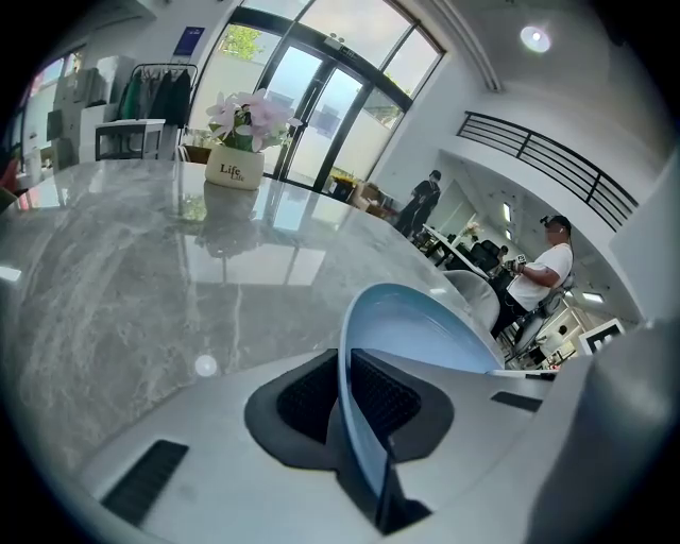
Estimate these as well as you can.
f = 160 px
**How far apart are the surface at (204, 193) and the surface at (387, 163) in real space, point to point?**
Just about 345.1 centimetres.

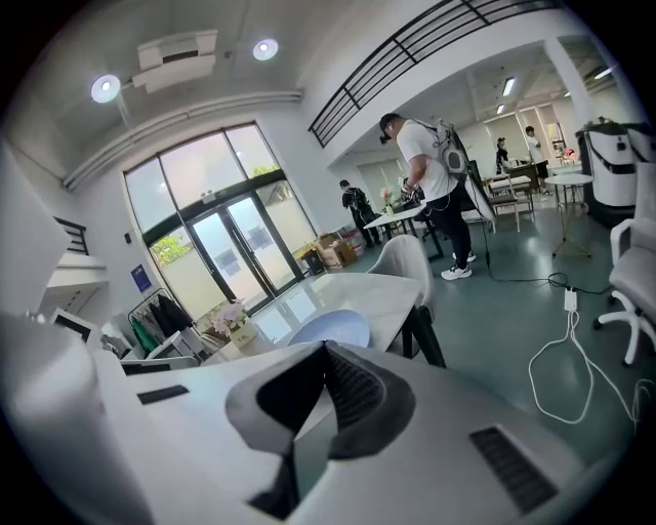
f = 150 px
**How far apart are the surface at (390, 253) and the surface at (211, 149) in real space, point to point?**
Just about 435.1 centimetres.

